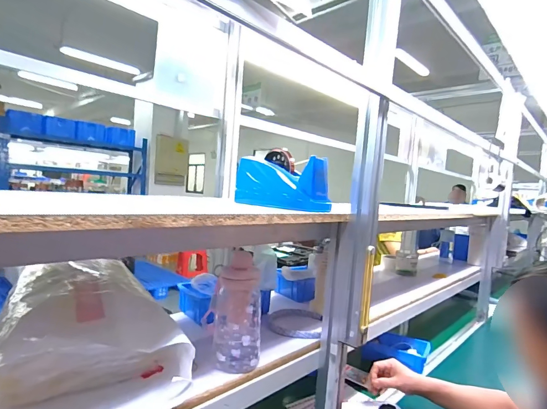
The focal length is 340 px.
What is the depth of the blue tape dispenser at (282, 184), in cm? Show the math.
Edges: (236, 173), (328, 184)
Physical size ~ 19.0 cm
Apparent size = sqrt((328 - 236)**2 + (184 - 173)**2) = 93 px
Depth = focal length * physical size / apparent size = 340 * 19.0 / 93 = 69.5 cm
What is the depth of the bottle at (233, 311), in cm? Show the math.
Edges: (234, 250), (238, 373)
Physical size ~ 21.1 cm
Apparent size = sqrt((238 - 234)**2 + (373 - 250)**2) = 123 px
Depth = focal length * physical size / apparent size = 340 * 21.1 / 123 = 58.3 cm
